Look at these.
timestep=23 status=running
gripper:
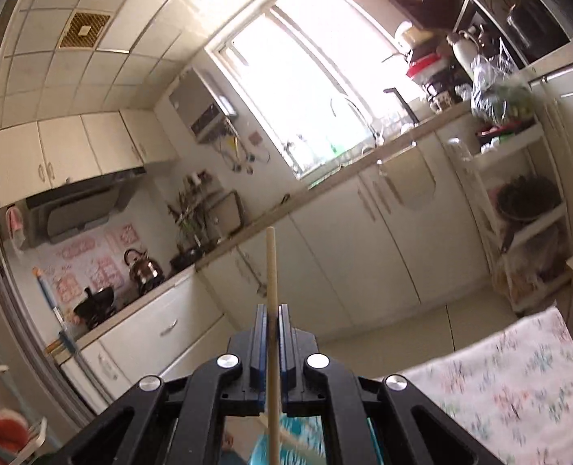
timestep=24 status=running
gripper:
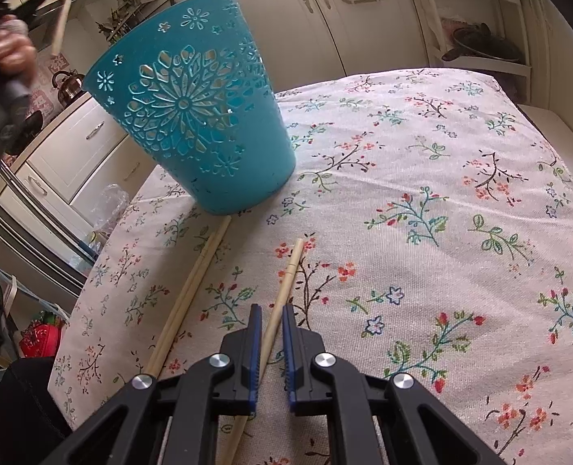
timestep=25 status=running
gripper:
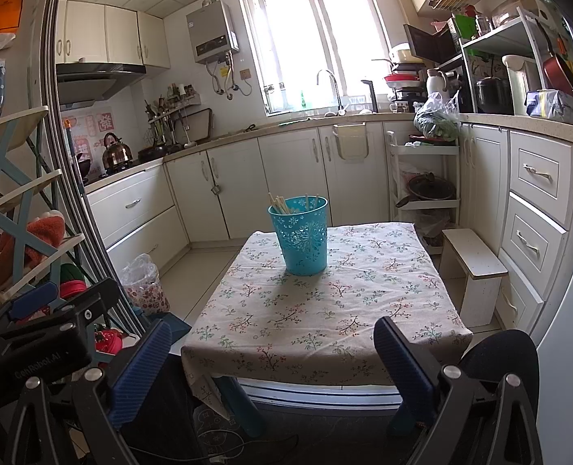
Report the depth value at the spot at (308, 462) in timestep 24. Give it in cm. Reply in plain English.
Maybe 7.3 cm.

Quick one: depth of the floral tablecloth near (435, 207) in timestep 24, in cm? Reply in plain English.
Approximately 13.4 cm.

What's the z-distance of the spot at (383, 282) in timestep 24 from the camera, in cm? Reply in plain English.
Approximately 12.0 cm.

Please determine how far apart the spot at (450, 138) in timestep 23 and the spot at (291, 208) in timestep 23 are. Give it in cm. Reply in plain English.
I'd say 80.1 cm.

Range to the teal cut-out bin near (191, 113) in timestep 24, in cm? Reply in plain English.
Somewhere near 13.4 cm.

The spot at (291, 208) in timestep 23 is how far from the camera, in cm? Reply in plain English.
I'd say 119.8 cm.

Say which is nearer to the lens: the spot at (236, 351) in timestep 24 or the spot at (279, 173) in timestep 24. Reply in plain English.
That's the spot at (236, 351) in timestep 24.

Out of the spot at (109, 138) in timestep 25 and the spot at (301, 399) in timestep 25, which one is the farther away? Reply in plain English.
The spot at (109, 138) in timestep 25 is the farther one.

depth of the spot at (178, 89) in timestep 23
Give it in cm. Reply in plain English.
Looks like 162.9 cm.

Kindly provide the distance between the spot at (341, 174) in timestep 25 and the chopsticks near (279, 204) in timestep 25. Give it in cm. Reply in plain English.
They're about 94.9 cm apart.

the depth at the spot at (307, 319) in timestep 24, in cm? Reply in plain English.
The depth is 12.3 cm.

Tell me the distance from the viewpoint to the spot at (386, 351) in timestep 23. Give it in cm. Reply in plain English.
That's 99.7 cm.

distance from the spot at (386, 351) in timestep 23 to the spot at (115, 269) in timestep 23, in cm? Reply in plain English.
About 187.8 cm, straight-line.

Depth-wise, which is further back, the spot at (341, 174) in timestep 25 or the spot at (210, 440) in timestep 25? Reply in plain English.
That would be the spot at (341, 174) in timestep 25.

